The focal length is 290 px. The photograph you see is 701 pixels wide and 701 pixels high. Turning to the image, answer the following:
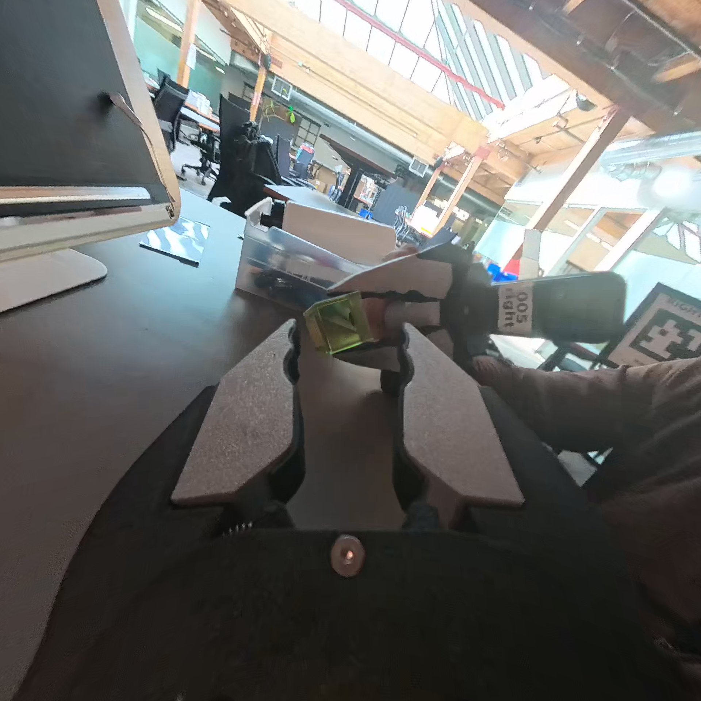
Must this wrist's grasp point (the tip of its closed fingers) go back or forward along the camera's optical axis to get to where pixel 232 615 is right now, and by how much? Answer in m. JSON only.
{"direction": "back", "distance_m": 0.109}

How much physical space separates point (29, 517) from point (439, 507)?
0.621ft

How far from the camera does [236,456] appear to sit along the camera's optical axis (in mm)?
71

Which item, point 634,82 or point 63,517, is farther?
point 634,82

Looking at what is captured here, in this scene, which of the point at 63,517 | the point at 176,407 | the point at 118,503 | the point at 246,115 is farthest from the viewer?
the point at 246,115

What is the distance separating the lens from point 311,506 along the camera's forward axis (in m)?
0.203

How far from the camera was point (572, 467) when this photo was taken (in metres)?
2.175

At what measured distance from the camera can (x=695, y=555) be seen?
0.275 metres

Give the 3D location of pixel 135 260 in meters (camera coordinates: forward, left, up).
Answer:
(0.360, 0.263, 0.110)

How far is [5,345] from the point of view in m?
0.200

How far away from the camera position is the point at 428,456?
0.232 ft

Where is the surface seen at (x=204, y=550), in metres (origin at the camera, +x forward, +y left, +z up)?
(0.051, 0.025, -0.034)

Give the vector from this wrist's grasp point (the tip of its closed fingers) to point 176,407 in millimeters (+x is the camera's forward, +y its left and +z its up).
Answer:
(67, 130, -57)

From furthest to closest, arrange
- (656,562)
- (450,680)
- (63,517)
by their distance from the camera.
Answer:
(656,562) > (63,517) > (450,680)

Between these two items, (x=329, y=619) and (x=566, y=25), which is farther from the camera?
(x=566, y=25)

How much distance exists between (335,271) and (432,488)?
1.214 ft

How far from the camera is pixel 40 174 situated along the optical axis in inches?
7.18

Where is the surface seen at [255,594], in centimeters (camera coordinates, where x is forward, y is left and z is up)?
(4.5, 1.5, -3.8)

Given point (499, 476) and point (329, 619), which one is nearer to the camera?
point (329, 619)

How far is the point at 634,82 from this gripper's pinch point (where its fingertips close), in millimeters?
5183

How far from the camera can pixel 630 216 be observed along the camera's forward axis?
14.362ft

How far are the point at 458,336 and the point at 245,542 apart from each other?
20.3 cm

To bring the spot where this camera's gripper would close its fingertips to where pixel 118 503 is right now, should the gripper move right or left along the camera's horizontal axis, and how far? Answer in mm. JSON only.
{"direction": "left", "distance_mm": 48}

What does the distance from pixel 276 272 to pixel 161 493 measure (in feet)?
1.228

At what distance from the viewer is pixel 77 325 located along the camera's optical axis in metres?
0.240

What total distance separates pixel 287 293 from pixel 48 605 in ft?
1.186

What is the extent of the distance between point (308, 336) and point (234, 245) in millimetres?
288
